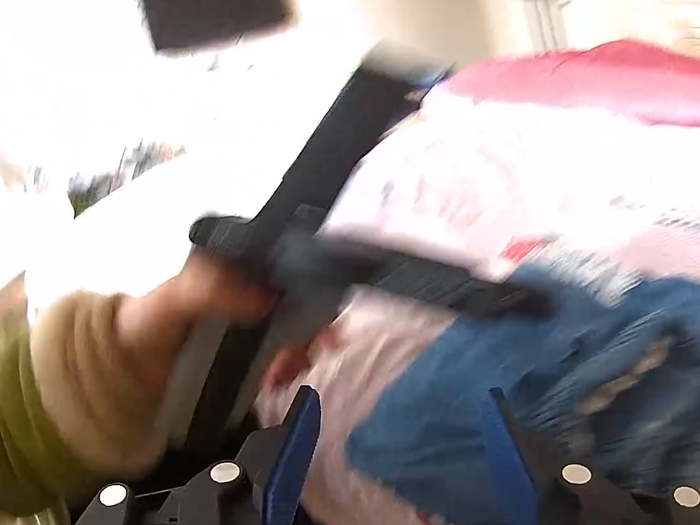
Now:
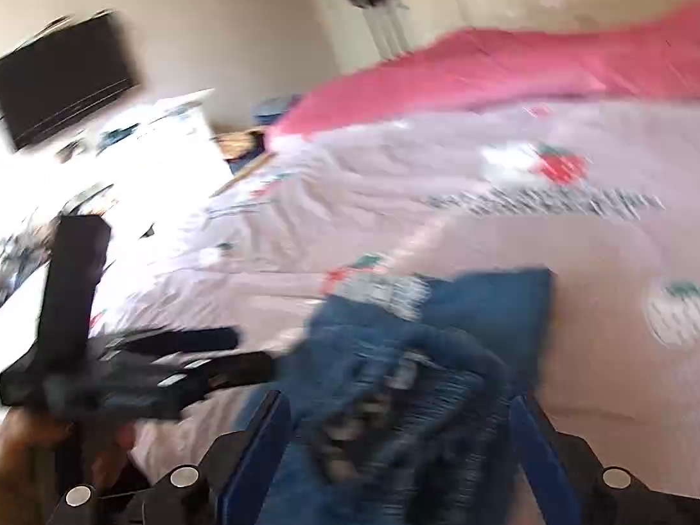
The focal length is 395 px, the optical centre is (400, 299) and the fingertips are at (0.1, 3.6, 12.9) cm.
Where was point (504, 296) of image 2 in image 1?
out of view
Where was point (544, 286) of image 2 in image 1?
out of view
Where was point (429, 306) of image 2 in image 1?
[637, 297]
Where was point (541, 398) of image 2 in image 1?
out of view
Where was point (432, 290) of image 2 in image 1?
[637, 282]
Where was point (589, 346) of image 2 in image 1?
out of view
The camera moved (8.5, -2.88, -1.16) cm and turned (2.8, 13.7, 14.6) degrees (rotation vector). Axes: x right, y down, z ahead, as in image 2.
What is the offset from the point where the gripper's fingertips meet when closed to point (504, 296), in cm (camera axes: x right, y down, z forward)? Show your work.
Match in image 1: out of view, so can't triangulate
Depth ≈ 29.0 cm
Right of the camera ≈ 7.8 cm
Down from the camera ≈ -0.2 cm
From the fingertips = (right, down, depth) - fingertips = (7.8, -0.2, 29.0) - (0.1, 3.6, 12.9) = (7.7, -3.8, 16.1) cm
If I closed now, would that point be between the fingertips? no
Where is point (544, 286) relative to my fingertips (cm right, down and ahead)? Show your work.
Match in image 1: out of view, so can't triangulate
Depth ≈ 29.4 cm
Right of the camera ≈ 11.3 cm
Down from the camera ≈ -1.0 cm
From the fingertips = (right, down, depth) - fingertips = (11.3, -1.0, 29.4) - (0.1, 3.6, 12.9) = (11.2, -4.6, 16.5) cm
If I closed now, would that point be between the fingertips? no
